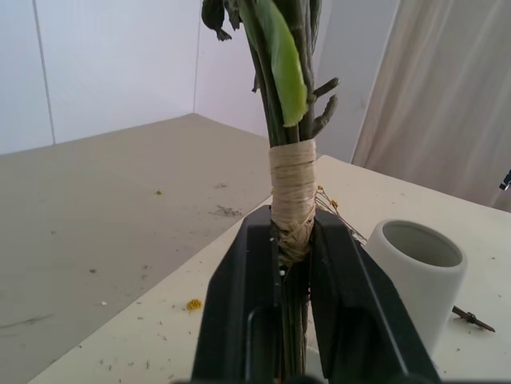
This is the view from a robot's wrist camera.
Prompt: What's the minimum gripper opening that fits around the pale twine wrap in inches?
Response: 0.4 inches.

